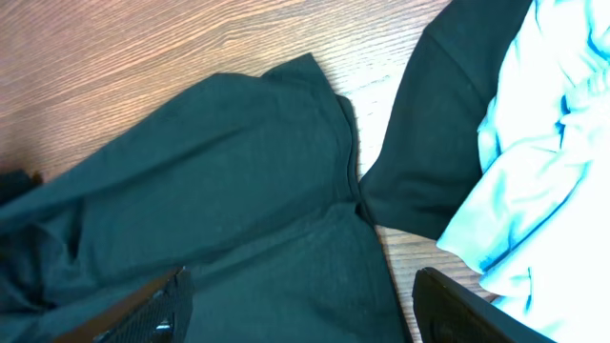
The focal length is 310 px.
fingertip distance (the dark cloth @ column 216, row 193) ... 0.248 meters.
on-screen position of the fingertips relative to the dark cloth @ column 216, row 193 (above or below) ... Below.
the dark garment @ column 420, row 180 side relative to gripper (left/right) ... Right.
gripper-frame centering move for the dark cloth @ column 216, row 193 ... 0.091 meters to the left, 0.087 meters down.
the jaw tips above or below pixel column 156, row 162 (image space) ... Below.
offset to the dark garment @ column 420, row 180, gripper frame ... 0.100 meters to the right, 0.046 meters down, 0.164 meters forward.
